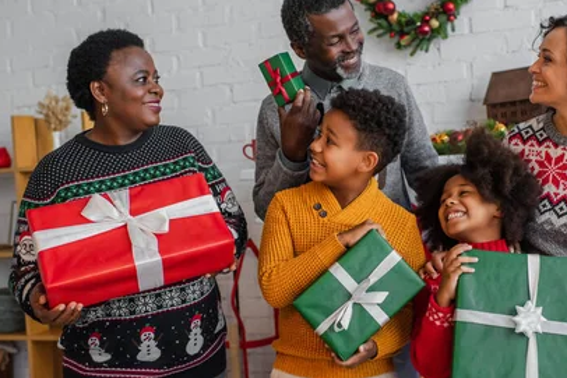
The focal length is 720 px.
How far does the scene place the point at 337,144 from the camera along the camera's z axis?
153 cm

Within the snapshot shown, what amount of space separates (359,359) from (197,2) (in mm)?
2261

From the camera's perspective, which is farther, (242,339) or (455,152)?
(242,339)

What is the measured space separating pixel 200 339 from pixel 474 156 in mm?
718

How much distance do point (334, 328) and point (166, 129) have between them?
2.09ft

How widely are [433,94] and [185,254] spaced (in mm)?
1774

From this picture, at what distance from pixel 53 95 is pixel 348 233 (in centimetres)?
241

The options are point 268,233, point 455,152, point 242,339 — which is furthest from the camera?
point 242,339

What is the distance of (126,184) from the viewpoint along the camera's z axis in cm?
160

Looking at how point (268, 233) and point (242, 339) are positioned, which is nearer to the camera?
point (268, 233)

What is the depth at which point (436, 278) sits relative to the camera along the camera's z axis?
150cm

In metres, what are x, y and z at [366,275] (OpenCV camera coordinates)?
(0.16, 0.17, 1.42)

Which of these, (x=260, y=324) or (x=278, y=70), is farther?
(x=260, y=324)

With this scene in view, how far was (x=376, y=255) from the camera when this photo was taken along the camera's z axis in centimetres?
141

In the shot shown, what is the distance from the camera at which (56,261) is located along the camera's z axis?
56.2 inches

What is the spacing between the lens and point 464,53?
2898 millimetres

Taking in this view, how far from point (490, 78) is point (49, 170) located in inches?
71.1

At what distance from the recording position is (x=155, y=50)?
3399 millimetres

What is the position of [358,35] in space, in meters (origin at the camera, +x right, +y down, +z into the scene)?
(0.18, -0.36, 1.69)

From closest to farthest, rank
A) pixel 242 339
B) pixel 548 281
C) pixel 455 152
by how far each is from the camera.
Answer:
pixel 548 281 < pixel 455 152 < pixel 242 339

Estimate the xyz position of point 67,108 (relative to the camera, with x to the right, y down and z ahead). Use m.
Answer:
(-0.96, -0.36, 3.29)

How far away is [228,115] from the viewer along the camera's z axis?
329cm

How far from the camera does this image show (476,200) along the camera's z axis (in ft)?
4.74
